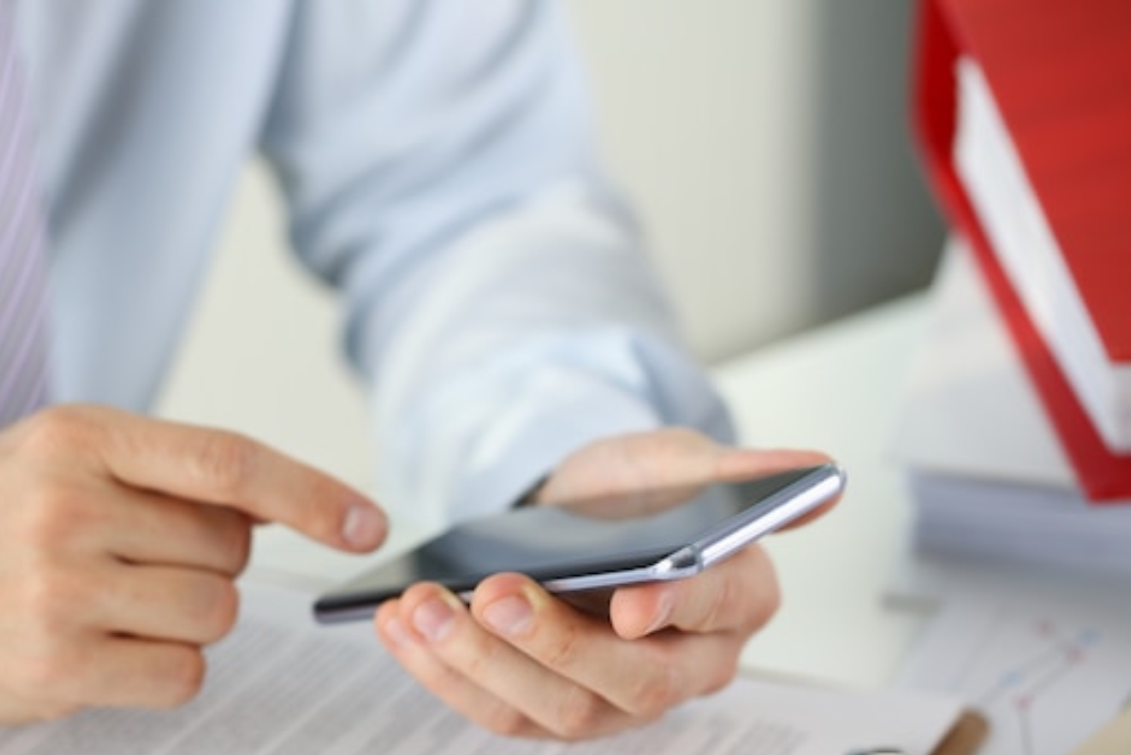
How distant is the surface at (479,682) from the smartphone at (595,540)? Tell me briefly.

About 5.1 centimetres, straight-line.

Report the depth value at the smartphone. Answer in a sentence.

The camera is 84.5 centimetres from the smartphone.

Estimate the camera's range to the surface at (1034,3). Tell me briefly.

111.3 centimetres from the camera.

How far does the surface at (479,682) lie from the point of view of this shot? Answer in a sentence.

I'd say 83.3 centimetres.

